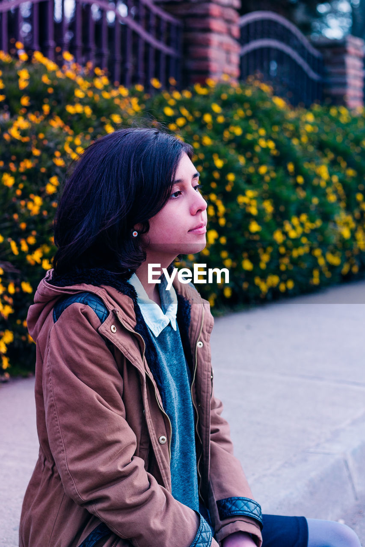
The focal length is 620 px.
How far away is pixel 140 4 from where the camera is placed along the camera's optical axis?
19.6 ft

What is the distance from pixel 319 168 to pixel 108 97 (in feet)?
8.10

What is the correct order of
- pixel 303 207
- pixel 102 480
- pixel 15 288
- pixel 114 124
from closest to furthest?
pixel 102 480
pixel 15 288
pixel 114 124
pixel 303 207

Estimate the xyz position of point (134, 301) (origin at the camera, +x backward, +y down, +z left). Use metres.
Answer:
(-1.54, 0.07, 0.12)

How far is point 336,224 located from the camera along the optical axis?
6344 millimetres

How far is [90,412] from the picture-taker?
131cm

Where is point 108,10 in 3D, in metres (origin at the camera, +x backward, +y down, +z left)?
(-5.52, -2.34, 0.66)

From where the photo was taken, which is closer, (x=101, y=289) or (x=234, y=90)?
(x=101, y=289)

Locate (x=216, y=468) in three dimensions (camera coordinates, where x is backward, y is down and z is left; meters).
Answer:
(-1.69, 0.53, -0.09)

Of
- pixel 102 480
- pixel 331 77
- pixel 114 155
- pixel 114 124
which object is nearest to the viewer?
pixel 102 480

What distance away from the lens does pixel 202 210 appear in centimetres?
160

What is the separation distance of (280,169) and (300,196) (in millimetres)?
333

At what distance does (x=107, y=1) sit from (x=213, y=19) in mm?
1221

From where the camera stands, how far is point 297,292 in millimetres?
6055

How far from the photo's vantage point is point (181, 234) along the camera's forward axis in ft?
5.18

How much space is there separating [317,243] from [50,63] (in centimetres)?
293

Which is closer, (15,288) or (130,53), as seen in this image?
(15,288)

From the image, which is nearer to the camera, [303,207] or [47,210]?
[47,210]

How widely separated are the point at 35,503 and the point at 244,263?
383 centimetres

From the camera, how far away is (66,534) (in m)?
1.35

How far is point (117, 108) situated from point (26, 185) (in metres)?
1.37

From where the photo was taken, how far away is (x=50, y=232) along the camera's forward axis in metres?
3.54

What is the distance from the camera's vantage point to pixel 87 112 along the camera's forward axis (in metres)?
4.23
